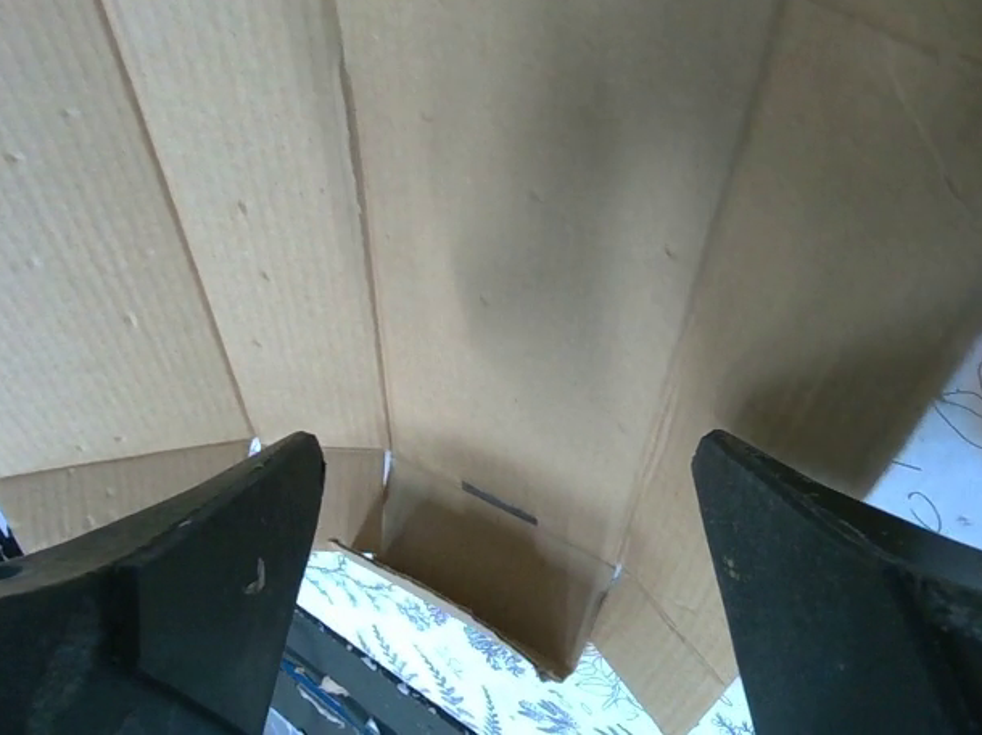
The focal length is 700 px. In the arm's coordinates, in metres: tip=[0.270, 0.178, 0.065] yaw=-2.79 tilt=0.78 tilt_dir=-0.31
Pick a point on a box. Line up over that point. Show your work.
Box: at (507, 221)
Where the gripper would land: (604, 378)
Gap right in the image ~ -0.021 m
Gap up in the image ~ 0.040 m
Image right, in the arm's axes = (cos(yaw), sin(yaw)) = (cos(-2.79), sin(-2.79)) = (-0.939, -0.344)
Image up, in the arm's axes = (-sin(yaw), cos(yaw)) = (0.344, -0.939)
Move = gap right * image right + gap up * image up = -0.021 * (-0.939, -0.344) + 0.040 * (0.344, -0.939) = (0.033, -0.030) m
Target = tip + move = (0.270, 0.178) + (0.033, -0.030) = (0.303, 0.148) m
Distance to move = sqrt(0.033**2 + (-0.030)**2) = 0.045 m
Lined up to begin with (within 0.02 m)? 0.045 >= 0.02, so no
